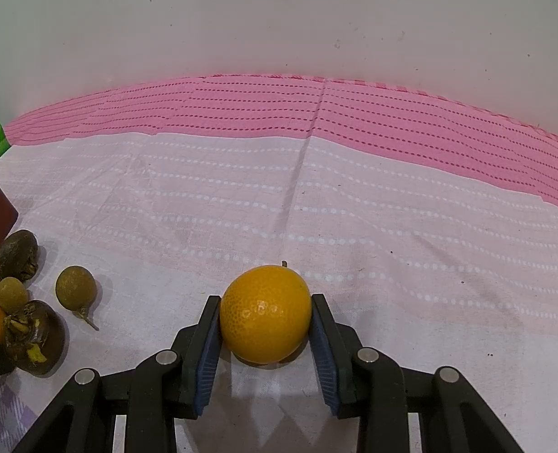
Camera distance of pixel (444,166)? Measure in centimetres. 20.6 cm
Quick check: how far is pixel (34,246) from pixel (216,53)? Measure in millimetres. 320 mm
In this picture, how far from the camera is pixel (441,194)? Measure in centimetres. 18.0 cm
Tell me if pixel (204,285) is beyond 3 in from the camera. yes
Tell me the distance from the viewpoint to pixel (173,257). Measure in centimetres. 15.5 cm
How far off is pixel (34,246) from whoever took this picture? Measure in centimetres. 14.1 cm
